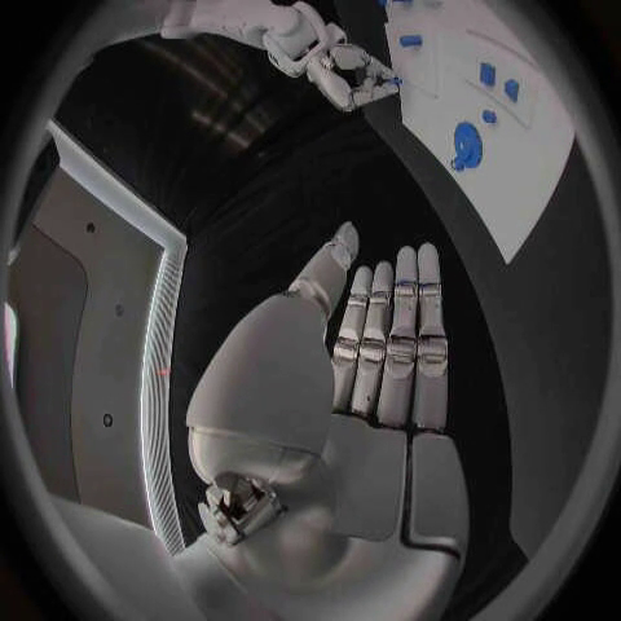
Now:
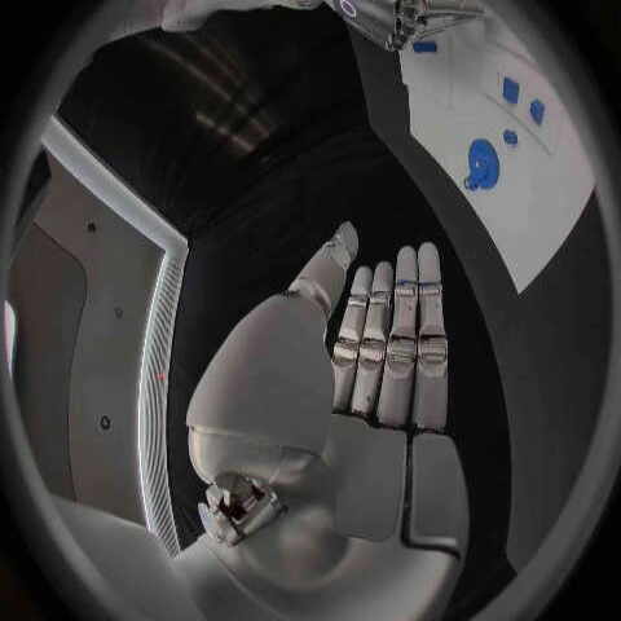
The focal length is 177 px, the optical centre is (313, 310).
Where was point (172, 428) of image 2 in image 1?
[175, 425]
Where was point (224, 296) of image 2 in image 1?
[224, 291]
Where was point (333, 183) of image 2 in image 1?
[329, 175]
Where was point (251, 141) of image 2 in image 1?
[247, 137]
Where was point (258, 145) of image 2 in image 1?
[254, 141]
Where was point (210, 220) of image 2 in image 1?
[208, 217]
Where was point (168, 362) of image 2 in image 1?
[170, 359]
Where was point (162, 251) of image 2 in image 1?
[161, 249]
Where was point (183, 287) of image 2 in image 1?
[182, 284]
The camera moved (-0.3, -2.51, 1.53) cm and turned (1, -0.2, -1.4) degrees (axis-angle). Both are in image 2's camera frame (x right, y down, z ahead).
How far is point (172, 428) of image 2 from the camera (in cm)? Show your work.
In image 1: (175, 425)
Lens distortion: too large to triangulate
Estimated depth ≈ 109.8 cm
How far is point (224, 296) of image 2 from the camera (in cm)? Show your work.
In image 1: (224, 291)
Lens distortion: too large to triangulate
Estimated depth ≈ 106.9 cm
